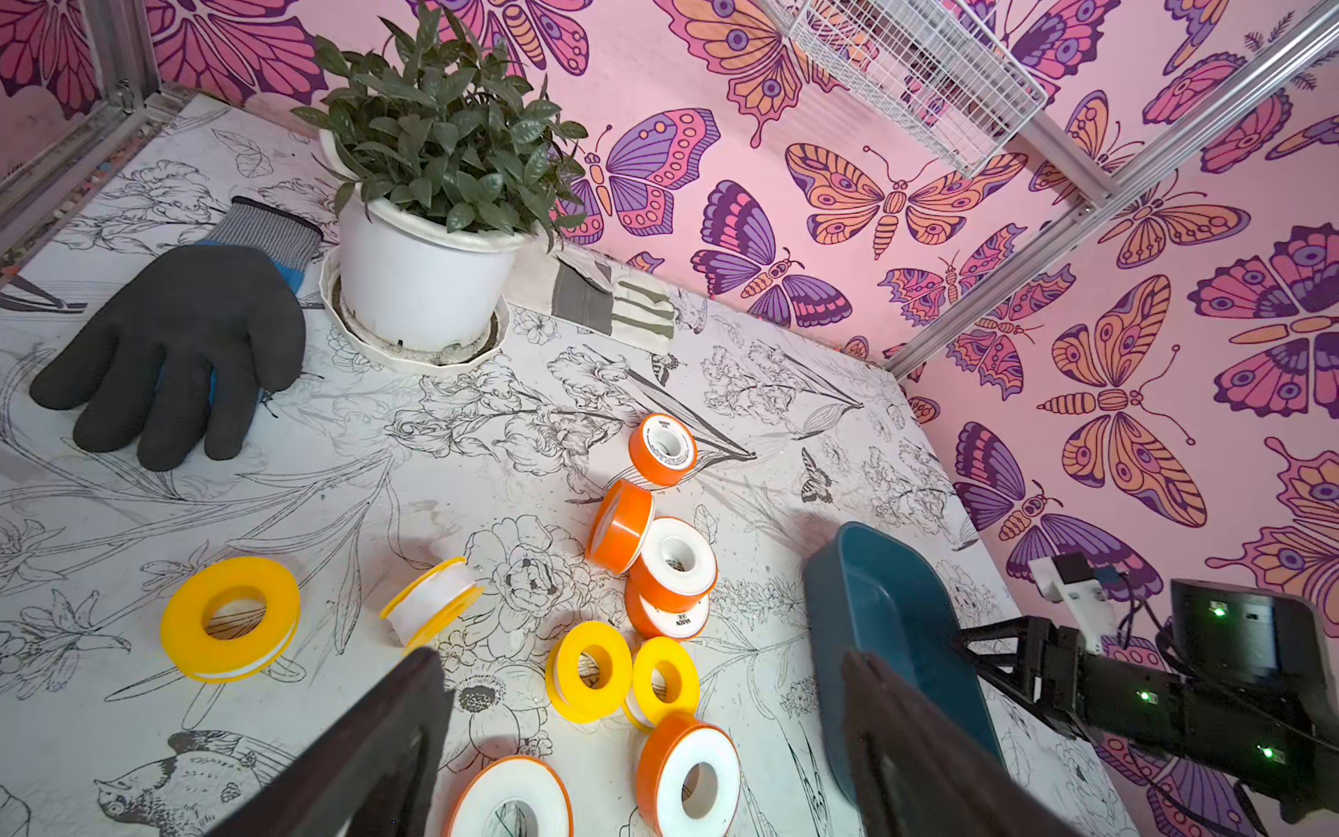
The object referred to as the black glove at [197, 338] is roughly 24 centimeters long.
